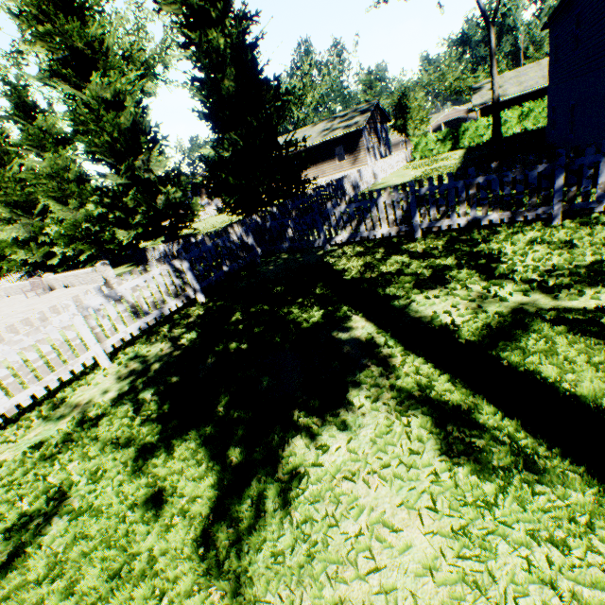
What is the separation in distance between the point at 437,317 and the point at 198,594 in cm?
372

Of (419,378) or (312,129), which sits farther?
(312,129)

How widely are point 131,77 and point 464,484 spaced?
1982 cm

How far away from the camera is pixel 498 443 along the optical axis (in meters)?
2.33

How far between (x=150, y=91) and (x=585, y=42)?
3016 centimetres

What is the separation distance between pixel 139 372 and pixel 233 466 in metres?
3.28

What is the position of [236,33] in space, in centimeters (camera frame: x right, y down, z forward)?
(-232, -949, 1068)

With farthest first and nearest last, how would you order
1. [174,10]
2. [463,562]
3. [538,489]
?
[174,10]
[538,489]
[463,562]

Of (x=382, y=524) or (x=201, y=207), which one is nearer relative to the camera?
(x=382, y=524)

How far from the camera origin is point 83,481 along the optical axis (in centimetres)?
328

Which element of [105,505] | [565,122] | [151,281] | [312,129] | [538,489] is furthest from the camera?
[312,129]

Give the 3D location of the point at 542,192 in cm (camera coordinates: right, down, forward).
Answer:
(470, -216, 593)

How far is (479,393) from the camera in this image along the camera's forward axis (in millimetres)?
2838

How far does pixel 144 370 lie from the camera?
17.4 ft

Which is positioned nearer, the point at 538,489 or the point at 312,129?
the point at 538,489

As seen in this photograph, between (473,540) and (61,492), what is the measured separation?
389 centimetres

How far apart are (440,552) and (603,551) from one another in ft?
2.78

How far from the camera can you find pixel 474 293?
4477 mm

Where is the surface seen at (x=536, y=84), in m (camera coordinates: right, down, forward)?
(20.54, -19.13, 26.56)

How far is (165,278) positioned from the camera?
7.04 meters

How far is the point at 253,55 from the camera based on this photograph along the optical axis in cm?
1117

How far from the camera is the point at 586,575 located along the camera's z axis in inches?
63.2

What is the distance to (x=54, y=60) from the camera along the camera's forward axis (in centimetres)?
1284
